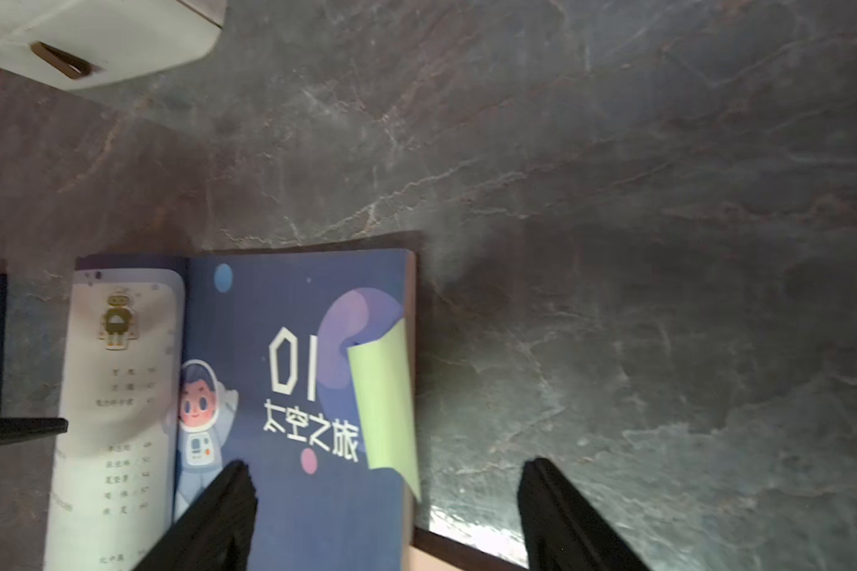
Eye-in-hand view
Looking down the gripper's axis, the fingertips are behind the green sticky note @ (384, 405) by 81 millimeters.
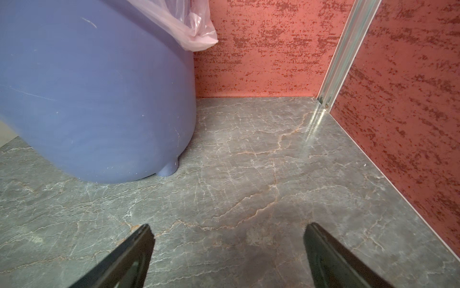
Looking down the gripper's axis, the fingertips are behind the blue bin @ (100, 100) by 69 millimeters.
